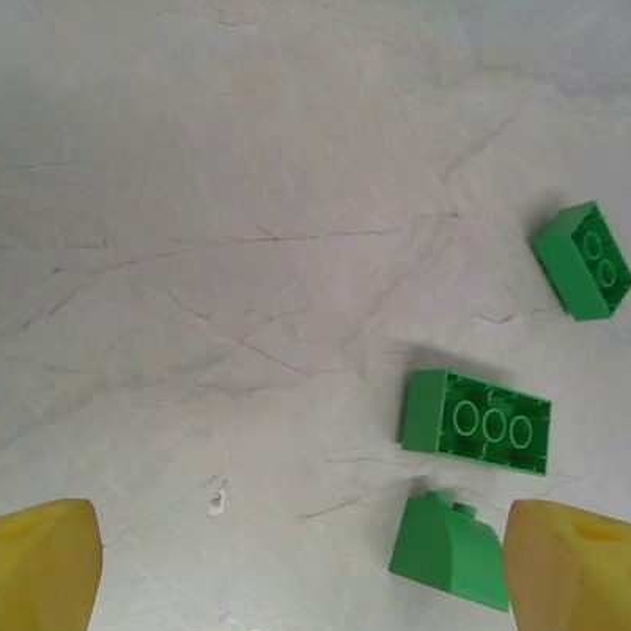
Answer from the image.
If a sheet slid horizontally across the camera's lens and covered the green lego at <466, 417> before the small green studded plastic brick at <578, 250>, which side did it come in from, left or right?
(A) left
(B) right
(A) left
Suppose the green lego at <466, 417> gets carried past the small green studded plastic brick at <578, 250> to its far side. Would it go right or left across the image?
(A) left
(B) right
(B) right
